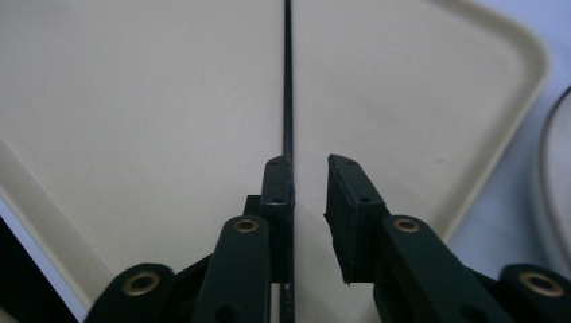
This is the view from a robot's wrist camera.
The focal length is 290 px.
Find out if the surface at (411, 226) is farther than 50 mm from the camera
yes
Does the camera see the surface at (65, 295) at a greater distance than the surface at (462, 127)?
no
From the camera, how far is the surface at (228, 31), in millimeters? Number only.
189
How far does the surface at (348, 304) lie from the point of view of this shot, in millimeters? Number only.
118
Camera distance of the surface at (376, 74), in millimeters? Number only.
174
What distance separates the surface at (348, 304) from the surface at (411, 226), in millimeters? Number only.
64
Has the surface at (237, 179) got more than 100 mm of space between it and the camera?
yes
